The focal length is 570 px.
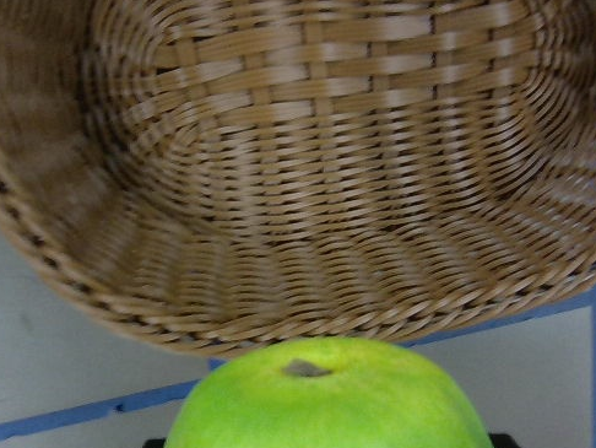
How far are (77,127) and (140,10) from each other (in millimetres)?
62

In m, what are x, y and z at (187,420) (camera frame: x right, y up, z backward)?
(-0.027, -0.048, -0.138)

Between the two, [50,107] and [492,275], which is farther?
[492,275]

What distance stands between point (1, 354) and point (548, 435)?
337 millimetres

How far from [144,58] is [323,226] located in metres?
0.123

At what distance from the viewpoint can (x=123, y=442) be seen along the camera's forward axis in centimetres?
31.4

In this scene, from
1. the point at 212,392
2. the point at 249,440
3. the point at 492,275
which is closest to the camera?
the point at 249,440

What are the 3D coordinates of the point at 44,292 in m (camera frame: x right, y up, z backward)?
(-0.131, -0.036, -0.290)

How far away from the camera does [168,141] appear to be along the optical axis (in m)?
0.281

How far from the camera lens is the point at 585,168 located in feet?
1.033

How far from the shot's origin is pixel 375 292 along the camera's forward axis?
270 mm

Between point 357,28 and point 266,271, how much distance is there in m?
0.131

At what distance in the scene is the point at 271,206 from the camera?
296mm

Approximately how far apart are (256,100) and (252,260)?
81 mm

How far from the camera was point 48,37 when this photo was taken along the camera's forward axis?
0.801ft

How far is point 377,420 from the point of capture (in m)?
0.124

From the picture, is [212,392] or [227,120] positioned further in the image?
[227,120]

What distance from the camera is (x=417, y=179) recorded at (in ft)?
1.028

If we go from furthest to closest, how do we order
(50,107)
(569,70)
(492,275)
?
(569,70)
(492,275)
(50,107)

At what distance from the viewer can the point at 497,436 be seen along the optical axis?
5.74 inches

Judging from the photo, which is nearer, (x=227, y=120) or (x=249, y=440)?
(x=249, y=440)

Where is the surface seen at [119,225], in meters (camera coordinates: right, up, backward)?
(-0.083, -0.001, -0.262)

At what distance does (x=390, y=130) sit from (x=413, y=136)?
14 millimetres
